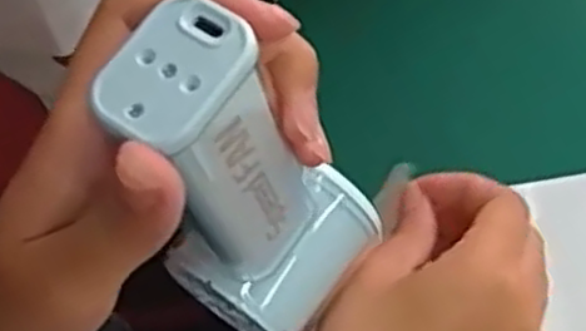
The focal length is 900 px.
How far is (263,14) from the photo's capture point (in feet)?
0.752

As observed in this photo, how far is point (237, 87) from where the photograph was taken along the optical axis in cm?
21.5

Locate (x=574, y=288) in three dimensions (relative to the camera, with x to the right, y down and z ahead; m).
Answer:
(0.120, 0.053, 0.385)

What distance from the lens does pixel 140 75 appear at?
0.216 m

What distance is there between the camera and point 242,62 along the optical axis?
21.2 centimetres

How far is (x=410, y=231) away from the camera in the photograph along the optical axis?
0.351m

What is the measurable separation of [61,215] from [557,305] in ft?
0.764

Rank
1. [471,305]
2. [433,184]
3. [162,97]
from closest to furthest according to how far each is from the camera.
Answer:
[162,97] → [471,305] → [433,184]

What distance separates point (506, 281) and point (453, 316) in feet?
0.071

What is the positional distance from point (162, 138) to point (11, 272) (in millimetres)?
61

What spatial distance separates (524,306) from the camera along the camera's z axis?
31.0 cm

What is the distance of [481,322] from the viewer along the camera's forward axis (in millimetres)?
306

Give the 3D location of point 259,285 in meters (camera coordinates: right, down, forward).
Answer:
(-0.011, 0.040, 0.301)

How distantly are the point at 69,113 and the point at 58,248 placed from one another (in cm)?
3.5

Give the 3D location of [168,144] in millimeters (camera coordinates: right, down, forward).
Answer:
(-29, -5, 207)

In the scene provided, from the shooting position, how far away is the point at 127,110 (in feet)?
0.696

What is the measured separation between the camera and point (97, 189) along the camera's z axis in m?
0.231

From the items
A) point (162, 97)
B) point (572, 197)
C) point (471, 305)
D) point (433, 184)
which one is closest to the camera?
point (162, 97)

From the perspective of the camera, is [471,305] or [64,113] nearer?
[64,113]

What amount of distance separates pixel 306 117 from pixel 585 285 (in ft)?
0.645

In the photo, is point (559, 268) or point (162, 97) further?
point (559, 268)

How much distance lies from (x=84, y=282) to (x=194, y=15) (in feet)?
0.238
